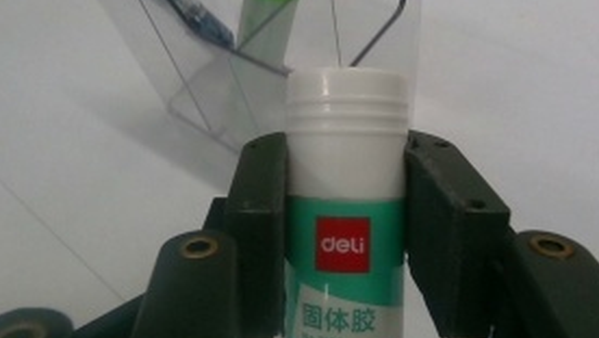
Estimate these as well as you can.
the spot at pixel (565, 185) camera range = 202 mm
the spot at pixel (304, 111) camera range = 81 mm
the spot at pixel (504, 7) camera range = 264 mm
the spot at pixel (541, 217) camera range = 197 mm
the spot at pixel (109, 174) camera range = 246 mm
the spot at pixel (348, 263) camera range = 75 mm
